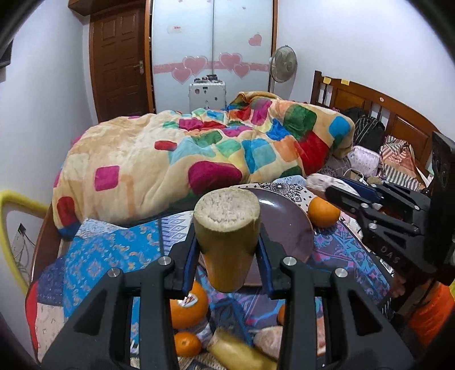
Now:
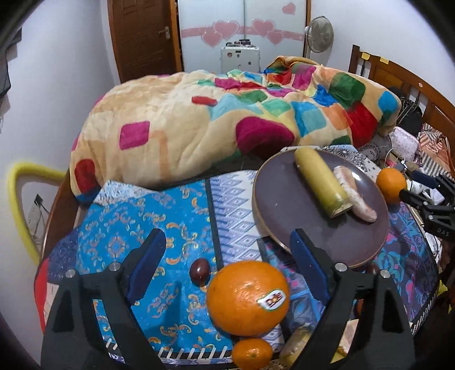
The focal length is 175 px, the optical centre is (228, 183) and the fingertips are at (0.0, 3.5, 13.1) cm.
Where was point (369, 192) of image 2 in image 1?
[292, 222]
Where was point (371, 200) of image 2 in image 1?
[294, 228]
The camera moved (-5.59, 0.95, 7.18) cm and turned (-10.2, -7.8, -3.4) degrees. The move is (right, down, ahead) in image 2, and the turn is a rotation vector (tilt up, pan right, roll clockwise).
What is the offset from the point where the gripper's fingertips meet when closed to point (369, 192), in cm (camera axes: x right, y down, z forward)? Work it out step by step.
Same point in image 1: (292, 222)
Lens distortion: too large to triangulate
Depth by eye ≈ 19.7 cm
Right of the camera ≈ 21.0 cm
Down from the camera ≈ 1.4 cm
Offset = (right, down, depth) − fingertips = (21.0, 1.4, 19.7) − (0.0, 3.5, 13.1) = (21.0, -2.1, 6.6) cm
If I closed now, would that point be between the fingertips? no
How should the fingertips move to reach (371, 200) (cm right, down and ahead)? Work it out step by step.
Same point in image 1: (294, 228)
Lens distortion: too large to triangulate
Depth by eye ≈ 18.8 cm
Right of the camera ≈ 20.7 cm
Down from the camera ≈ 2.4 cm
Offset = (right, down, depth) − fingertips = (20.7, 2.4, 18.8) − (0.0, 3.5, 13.1) = (20.7, -1.1, 5.7) cm
If I closed now, would that point be between the fingertips? no
